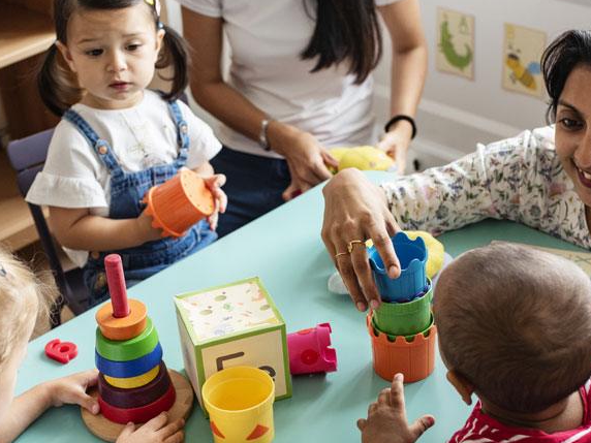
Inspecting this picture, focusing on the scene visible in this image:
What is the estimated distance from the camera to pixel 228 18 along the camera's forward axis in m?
2.33

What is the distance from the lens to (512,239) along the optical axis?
1699mm

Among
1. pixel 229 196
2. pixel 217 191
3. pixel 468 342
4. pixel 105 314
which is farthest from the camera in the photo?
pixel 229 196

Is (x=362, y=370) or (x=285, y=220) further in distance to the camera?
(x=285, y=220)

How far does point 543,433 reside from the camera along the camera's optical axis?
1.12 m

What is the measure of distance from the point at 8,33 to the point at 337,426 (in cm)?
196

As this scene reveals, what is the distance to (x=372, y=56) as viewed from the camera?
7.72ft

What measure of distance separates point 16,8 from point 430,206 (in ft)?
5.91

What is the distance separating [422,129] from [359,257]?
2.06 metres

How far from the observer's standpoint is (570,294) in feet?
3.55

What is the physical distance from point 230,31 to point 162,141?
50 cm

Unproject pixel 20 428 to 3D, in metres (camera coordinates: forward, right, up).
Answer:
(1.34, -0.38, -0.28)

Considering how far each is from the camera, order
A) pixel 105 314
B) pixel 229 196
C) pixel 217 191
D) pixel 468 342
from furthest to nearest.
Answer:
1. pixel 229 196
2. pixel 217 191
3. pixel 105 314
4. pixel 468 342

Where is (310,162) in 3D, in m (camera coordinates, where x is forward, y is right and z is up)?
(2.19, 0.03, 0.13)

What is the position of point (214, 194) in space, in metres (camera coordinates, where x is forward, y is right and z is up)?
(1.78, -0.15, 0.05)

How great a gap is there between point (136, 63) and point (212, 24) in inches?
19.9

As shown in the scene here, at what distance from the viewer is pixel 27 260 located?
3.07 metres

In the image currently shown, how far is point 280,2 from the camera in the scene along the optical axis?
7.48 feet

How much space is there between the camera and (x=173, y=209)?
5.66 feet

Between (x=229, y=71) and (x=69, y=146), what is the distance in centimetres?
73

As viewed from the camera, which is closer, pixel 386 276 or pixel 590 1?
pixel 386 276

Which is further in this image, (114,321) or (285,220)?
(285,220)

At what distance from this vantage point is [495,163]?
1749mm
